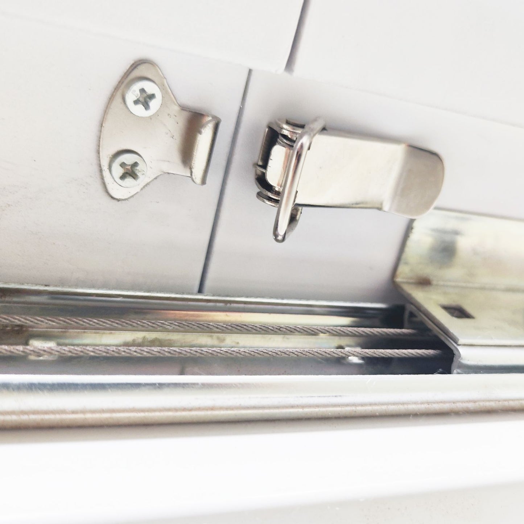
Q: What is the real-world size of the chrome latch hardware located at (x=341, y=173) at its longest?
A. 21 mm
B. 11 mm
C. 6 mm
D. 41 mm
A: D
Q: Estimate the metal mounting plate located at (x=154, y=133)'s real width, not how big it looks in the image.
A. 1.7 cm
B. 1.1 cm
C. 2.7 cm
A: C
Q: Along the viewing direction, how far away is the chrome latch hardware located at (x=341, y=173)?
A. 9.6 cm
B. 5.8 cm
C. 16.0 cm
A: C
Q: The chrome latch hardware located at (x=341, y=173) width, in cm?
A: 1.6 cm
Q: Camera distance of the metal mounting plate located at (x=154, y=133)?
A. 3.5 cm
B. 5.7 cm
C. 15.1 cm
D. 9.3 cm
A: C
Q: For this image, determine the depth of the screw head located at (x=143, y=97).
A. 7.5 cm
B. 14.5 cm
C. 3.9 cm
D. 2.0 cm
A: B
